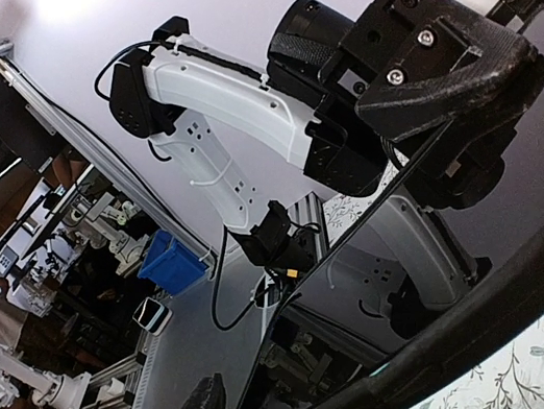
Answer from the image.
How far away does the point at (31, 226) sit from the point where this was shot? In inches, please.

~134.9 in

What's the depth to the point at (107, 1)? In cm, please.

~55.6 cm

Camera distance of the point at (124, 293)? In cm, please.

~358.6 cm

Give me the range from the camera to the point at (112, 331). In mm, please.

~3052 mm

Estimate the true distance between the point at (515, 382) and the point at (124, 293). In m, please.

~3.900 m

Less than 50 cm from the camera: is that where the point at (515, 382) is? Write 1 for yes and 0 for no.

1

